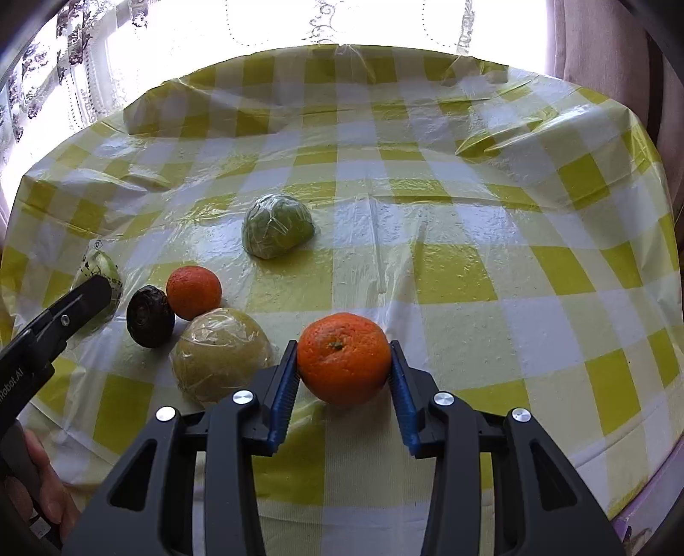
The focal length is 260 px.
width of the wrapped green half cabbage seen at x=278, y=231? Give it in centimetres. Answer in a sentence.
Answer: To grasp the wrapped green half cabbage seen at x=278, y=231, the gripper must open about 5.7 centimetres.
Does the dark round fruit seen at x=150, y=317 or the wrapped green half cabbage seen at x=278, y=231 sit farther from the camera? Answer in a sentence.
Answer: Looking at the dark round fruit seen at x=150, y=317 and the wrapped green half cabbage seen at x=278, y=231, the one further back is the wrapped green half cabbage.
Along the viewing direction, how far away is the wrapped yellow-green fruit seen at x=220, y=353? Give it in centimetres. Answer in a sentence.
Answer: The z-distance from the camera to the wrapped yellow-green fruit seen at x=220, y=353 is 11.4 centimetres.
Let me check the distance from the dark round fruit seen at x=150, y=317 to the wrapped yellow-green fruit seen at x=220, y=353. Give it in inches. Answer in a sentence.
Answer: A string stretched from the dark round fruit seen at x=150, y=317 to the wrapped yellow-green fruit seen at x=220, y=353 would measure 2.7 inches.
